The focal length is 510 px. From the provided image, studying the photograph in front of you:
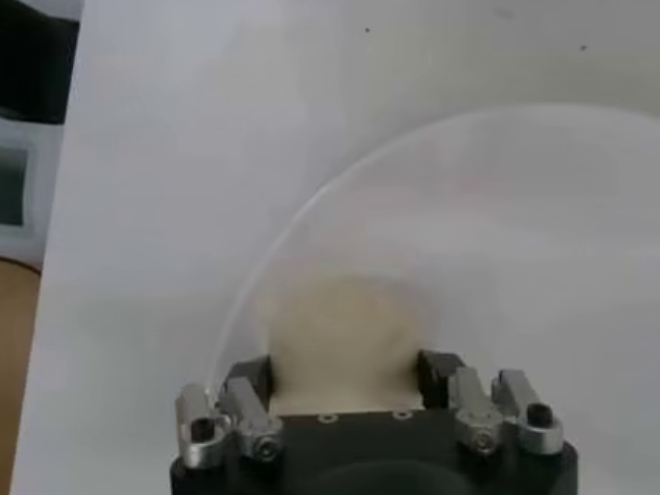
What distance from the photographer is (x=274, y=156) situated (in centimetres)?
25.8

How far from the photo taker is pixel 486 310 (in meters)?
0.242

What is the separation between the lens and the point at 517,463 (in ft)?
0.468

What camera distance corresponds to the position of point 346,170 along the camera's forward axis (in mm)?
236

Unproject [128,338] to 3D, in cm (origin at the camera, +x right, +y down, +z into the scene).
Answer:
(-9.9, 4.4, 24.8)

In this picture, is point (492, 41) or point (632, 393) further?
point (492, 41)

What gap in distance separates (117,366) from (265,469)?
0.137 meters

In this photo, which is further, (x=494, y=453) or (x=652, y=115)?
(x=652, y=115)

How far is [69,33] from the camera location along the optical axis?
0.778 meters

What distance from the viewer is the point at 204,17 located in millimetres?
267

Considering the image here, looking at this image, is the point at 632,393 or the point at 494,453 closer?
the point at 494,453

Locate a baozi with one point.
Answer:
(340,327)

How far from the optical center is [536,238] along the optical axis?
0.242 m

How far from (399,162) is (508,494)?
148 millimetres

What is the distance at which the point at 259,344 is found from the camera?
0.781 feet

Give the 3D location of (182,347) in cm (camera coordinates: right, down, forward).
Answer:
(-7.1, 4.9, 24.7)

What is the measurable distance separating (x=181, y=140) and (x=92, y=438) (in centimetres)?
15.2

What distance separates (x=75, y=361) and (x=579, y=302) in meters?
0.243
